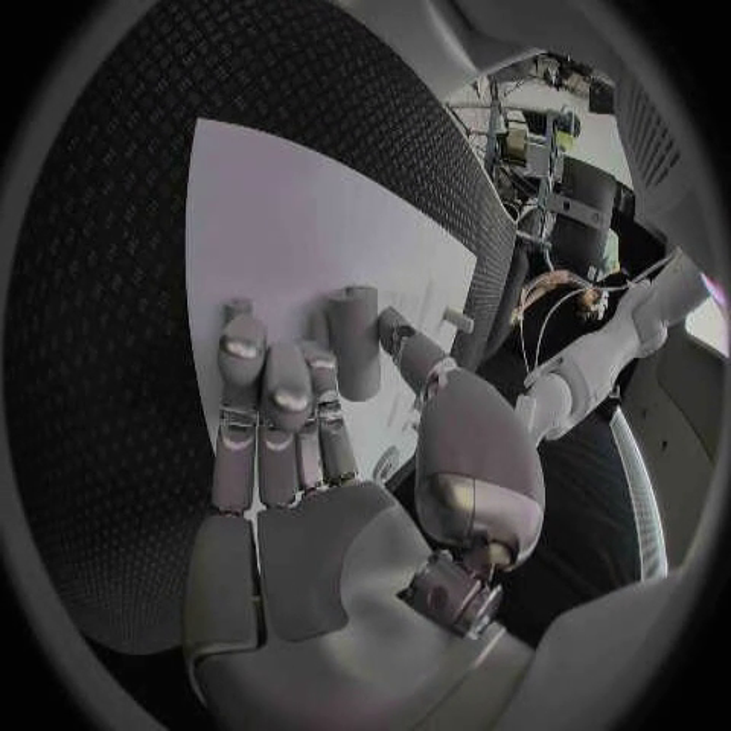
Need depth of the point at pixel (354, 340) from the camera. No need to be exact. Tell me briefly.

It's about 6 inches away.

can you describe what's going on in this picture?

a grey robot hand is reaching over a pale board with a few cylinder-shaped pieces on it, and the board sits against a dark textured surface. off to the right there's another light-coloured robot arm, plus a cluttered background with equipment and cables. the whole view is a round fisheye shot with dark corners.

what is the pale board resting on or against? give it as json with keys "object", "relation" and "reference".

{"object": "pale board", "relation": "on", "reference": "dark textured surface"}

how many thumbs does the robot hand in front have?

it has one thumb.

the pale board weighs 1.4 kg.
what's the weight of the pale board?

1.4 kg

